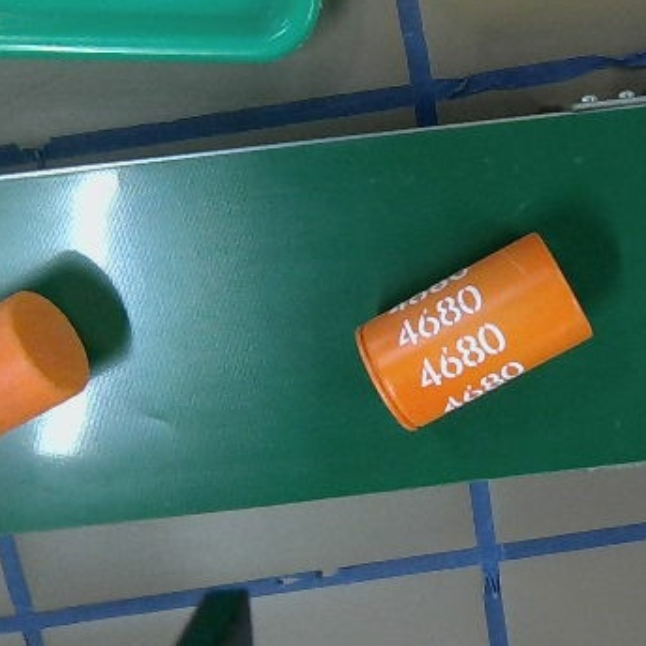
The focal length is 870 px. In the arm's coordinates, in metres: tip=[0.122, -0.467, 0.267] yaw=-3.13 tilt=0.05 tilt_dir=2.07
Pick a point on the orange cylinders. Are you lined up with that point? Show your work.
Orange cylinders: pixel (474, 333)
Going straight down, the gripper lands at: (468, 370)
Gap right in the image ≈ 0.003 m
Gap up in the image ≈ 0.014 m
Image right, in the arm's axes = (cos(yaw), sin(yaw)) = (cos(-3.13), sin(-3.13)) = (-1.000, -0.012)
Image up, in the arm's axes = (-sin(yaw), cos(yaw)) = (0.012, -1.000)
Move = gap right × image right + gap up × image up = 0.003 × (-1.000, -0.012) + 0.014 × (0.012, -1.000) = (-0.003, -0.014) m
Goal = tip + move = (0.122, -0.467) + (-0.003, -0.014) = (0.119, -0.481) m
Distance to move = √((-0.003)² + (-0.014)²) = 0.014 m
Lined up (within 0.02 m)? 0.014 < 0.02, so yes
